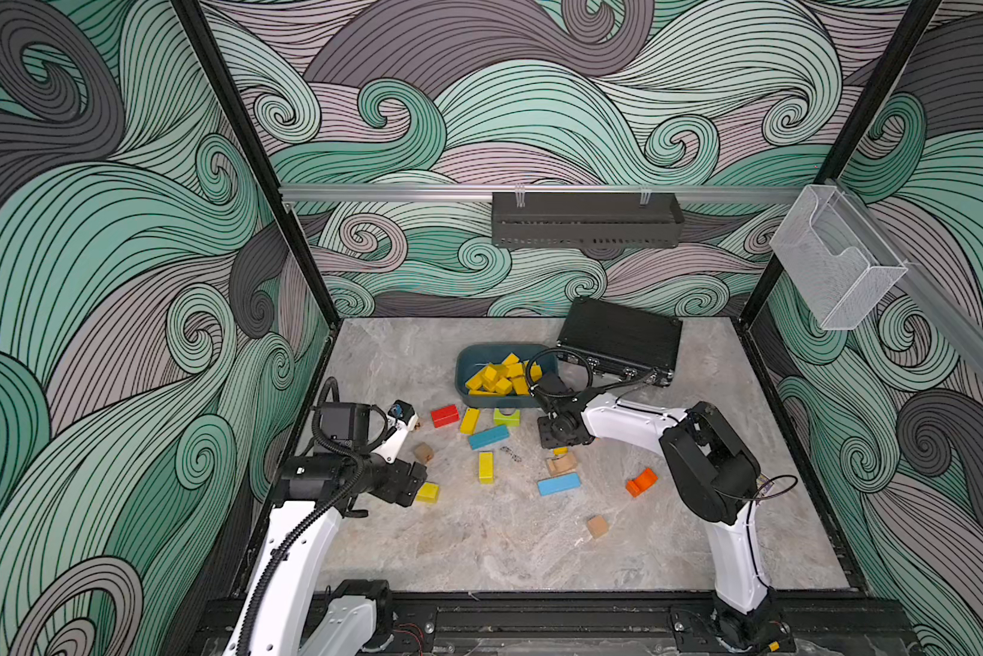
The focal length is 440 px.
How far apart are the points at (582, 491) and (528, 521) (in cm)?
13.1
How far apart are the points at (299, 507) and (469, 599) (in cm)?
45.0
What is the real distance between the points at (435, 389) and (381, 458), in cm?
42.9
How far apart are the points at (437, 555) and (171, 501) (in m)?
0.45
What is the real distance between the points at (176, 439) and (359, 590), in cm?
39.0
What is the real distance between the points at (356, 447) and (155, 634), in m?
0.46
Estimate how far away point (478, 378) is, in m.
1.08
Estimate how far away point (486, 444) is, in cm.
98.2
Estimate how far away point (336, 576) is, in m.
0.81
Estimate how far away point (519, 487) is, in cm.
92.2
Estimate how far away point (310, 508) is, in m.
0.48
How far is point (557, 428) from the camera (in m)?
0.81
